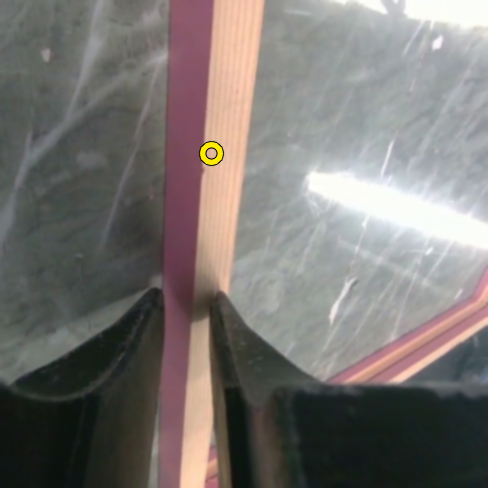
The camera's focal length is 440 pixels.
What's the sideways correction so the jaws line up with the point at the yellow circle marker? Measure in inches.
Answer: The left-right offset of the point at the yellow circle marker with respect to the end effector is 0.3 inches right.
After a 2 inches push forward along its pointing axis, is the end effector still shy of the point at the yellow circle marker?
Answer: No.
